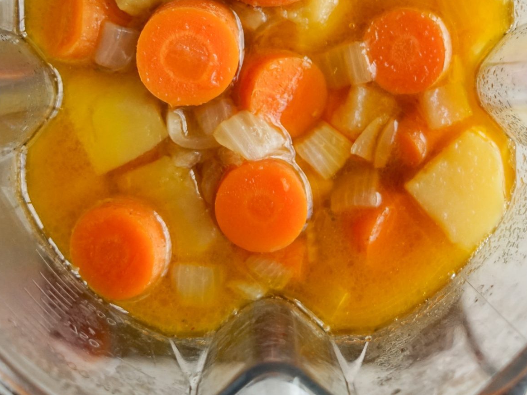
Estimate the real-world distance between the diced potato chunk at (x=463, y=188) and the chopped onion piece at (x=251, y=136). [centimetres] No need to be exact.
~5 centimetres.
The point at (x=52, y=283) is less than 13 centimetres from camera, true?
No.
Looking at this photo, what's the depth of the diced potato chunk at (x=463, y=188) in centimetres? No need to be exact.
~22 centimetres.
In the actual world, the point at (x=201, y=183) is how far from the point at (x=52, y=283) in centimetres? No need to be exact.
~4 centimetres.
